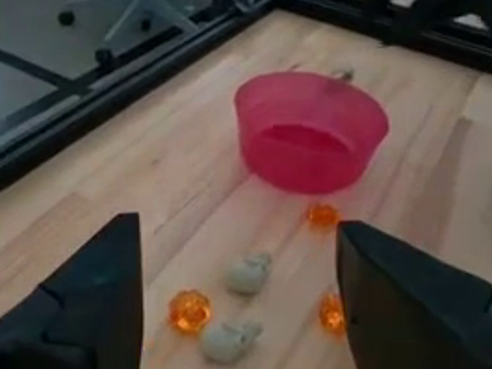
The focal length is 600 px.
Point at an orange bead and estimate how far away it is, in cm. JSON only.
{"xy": [190, 310], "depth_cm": 33.7}
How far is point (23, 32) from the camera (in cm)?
246.3
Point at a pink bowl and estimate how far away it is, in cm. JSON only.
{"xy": [314, 125], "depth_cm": 51.1}
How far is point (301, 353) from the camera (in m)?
0.33
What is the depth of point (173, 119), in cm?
51.3
